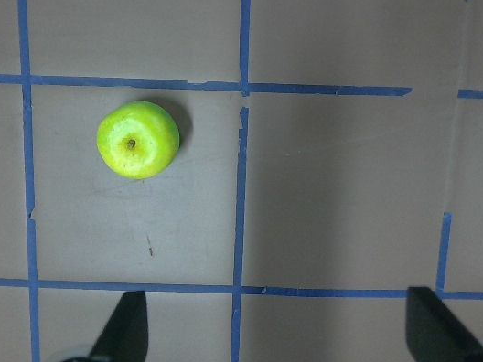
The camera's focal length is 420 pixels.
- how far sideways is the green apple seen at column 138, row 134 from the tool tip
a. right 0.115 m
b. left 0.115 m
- b.
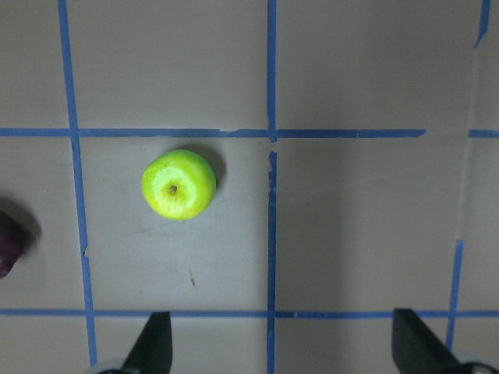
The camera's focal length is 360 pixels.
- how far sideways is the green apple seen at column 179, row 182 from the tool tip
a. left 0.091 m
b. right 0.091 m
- a.
